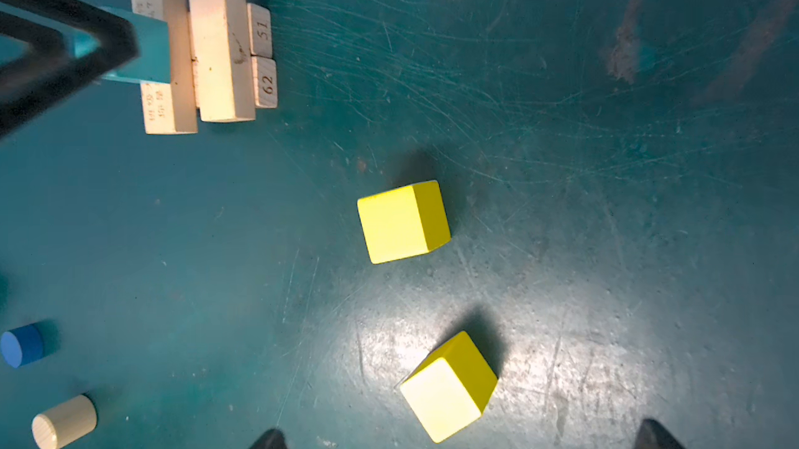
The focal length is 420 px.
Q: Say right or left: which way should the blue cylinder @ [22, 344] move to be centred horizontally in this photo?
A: right
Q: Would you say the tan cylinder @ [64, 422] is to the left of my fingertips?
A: Yes.
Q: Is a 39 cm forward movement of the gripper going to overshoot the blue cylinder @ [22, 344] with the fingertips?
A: Yes.
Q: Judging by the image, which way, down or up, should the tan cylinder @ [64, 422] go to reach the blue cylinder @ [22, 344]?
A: up
